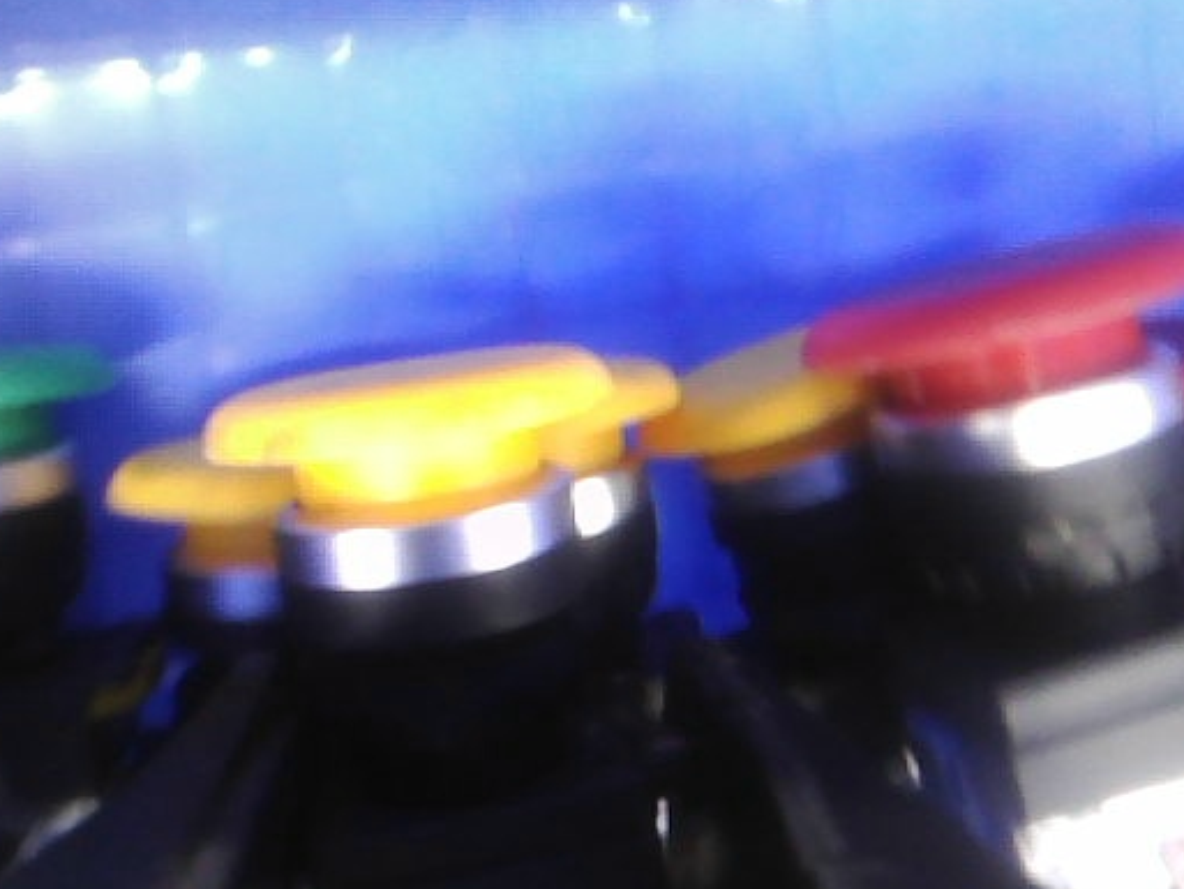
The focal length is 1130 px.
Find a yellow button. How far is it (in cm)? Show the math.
Position in the image: (439, 426)
Endpoints: (210, 457), (588, 409)
Span in pixels = √((588 - 210)² + (457 - 409)²) = 381 px
Actual span ≈ 3.5 cm
Distance from the camera = focal length × actual span / span in pixels = 1130 × 3.5 / 381 = 10.4 cm
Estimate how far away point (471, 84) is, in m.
0.154
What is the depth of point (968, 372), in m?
0.107
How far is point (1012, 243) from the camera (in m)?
0.160
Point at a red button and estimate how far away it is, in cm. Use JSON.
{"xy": [1032, 322], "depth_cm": 9.8}
